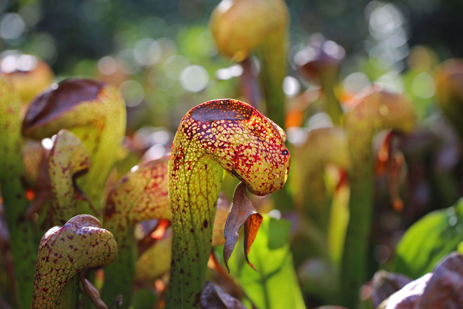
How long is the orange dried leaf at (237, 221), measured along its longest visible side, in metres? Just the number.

0.046

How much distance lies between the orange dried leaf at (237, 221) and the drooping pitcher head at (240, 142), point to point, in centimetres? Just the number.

4.0

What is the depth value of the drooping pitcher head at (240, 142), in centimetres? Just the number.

28.3

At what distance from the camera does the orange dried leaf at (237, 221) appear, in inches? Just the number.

11.0

